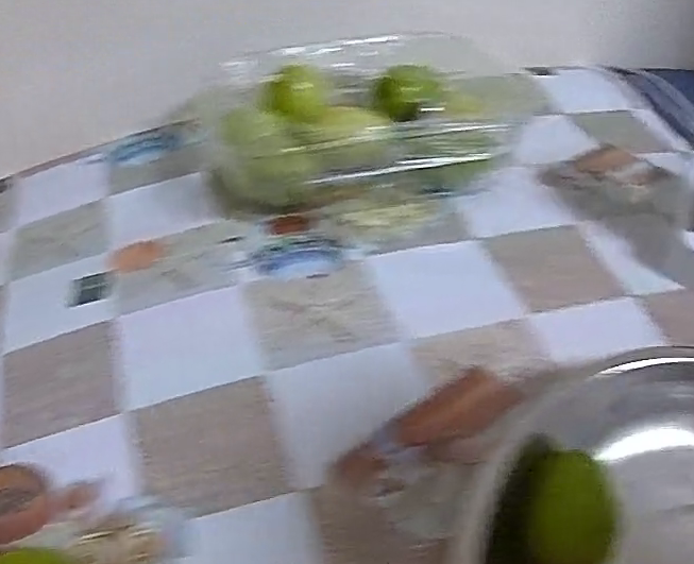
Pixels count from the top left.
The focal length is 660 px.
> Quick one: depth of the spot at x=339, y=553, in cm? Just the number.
22.9
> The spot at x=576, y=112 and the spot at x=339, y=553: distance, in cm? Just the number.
38.0
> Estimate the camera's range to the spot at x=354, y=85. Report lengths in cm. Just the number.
43.5
